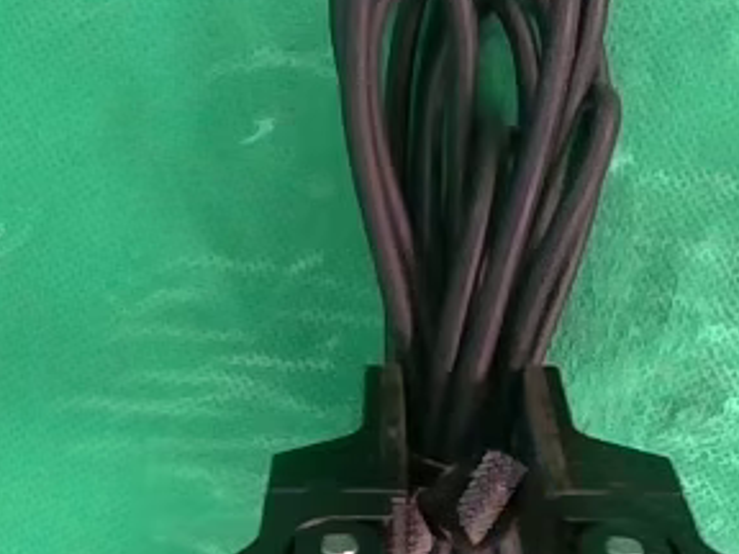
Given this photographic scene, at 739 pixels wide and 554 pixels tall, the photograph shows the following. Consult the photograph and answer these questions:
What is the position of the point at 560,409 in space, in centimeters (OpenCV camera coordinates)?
(2.6, 1.8, 14.5)

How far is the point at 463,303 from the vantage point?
14.8cm

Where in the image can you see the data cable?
(475, 142)

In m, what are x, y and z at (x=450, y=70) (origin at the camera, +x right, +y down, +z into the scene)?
(0.011, -0.027, 0.146)

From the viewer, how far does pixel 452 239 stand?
0.151 m

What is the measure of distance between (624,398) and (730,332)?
17mm

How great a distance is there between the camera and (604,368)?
0.158 m

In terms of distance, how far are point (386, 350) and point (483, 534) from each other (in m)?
0.029

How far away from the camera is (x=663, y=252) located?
0.155m

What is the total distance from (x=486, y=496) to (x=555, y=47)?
0.193 ft

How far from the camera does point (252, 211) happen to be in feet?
0.517

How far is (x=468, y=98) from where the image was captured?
0.478 ft

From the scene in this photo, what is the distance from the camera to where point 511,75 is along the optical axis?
0.506ft

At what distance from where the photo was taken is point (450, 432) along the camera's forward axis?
0.497 feet

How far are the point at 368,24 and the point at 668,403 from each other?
0.068 meters
